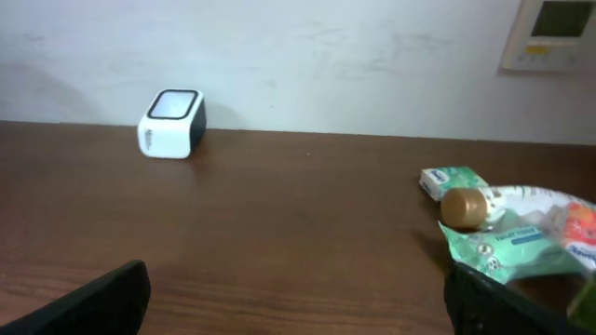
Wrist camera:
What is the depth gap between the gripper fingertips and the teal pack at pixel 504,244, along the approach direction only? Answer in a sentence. Ignoring sideways offset, the teal pack at pixel 504,244 is ahead of the fingertips along the approach axis by 15.7 cm.
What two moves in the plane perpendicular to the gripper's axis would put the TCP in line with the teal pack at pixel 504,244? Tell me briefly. The gripper should go 19.7 cm right and 11.4 cm down.
